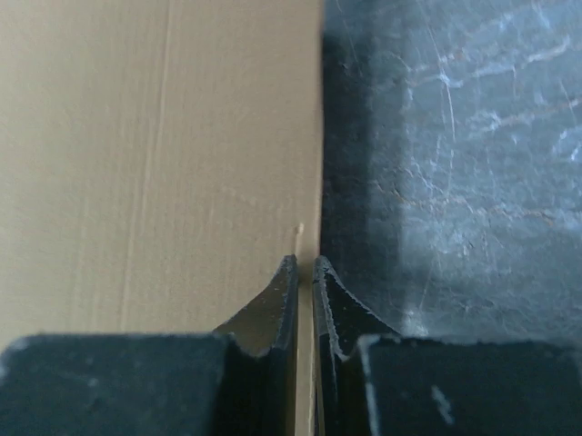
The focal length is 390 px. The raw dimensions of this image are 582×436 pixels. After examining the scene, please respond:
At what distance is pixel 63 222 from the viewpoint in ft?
0.56

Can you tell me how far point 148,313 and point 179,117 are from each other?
0.283ft

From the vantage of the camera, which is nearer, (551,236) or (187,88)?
(551,236)

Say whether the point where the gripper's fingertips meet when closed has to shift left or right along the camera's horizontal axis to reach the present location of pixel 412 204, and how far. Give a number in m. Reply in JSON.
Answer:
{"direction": "right", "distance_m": 0.046}

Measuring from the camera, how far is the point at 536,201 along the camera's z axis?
0.13 m

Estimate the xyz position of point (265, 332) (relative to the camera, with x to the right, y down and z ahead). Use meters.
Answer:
(-0.005, 0.023, 0.078)

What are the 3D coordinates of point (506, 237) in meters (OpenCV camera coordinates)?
(0.079, 0.007, 0.139)

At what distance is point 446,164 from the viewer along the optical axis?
0.16 meters

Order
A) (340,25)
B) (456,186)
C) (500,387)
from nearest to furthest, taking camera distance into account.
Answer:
1. (500,387)
2. (456,186)
3. (340,25)

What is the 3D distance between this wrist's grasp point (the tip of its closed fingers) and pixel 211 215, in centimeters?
5.0

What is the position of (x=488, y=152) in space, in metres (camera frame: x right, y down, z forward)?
(0.076, -0.025, 0.147)

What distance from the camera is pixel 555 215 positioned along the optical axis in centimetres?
12.9

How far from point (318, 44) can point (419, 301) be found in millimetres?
129

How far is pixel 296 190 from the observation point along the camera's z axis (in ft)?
0.58

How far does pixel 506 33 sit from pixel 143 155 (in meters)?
0.16

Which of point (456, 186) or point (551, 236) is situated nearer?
point (551, 236)

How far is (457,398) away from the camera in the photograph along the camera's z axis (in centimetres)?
3.0

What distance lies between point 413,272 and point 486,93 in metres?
0.08

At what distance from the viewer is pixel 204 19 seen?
18.5 cm

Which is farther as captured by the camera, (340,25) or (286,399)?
(340,25)

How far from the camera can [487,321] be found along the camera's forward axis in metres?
0.14

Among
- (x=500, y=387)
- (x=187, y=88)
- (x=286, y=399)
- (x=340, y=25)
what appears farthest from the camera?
(x=340, y=25)

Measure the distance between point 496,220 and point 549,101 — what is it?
0.05 m

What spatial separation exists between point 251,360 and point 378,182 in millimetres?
151

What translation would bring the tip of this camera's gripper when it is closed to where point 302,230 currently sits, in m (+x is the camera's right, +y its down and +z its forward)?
(-0.001, -0.012, 0.023)

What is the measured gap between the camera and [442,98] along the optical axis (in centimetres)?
16.4

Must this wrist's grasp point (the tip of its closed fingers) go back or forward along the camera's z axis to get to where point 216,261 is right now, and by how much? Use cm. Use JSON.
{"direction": "forward", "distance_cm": 2.0}
